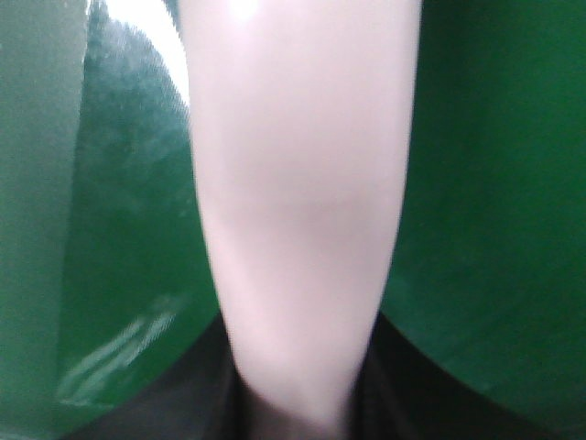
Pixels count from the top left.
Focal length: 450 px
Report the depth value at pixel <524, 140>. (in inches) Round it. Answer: 8 inches
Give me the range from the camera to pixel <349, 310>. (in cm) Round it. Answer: 8 centimeters
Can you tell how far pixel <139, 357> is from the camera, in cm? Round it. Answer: 23 centimeters
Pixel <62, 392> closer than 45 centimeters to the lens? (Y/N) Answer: Y
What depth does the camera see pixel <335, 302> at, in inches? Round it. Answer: 3 inches
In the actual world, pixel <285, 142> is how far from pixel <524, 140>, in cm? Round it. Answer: 17 centimeters
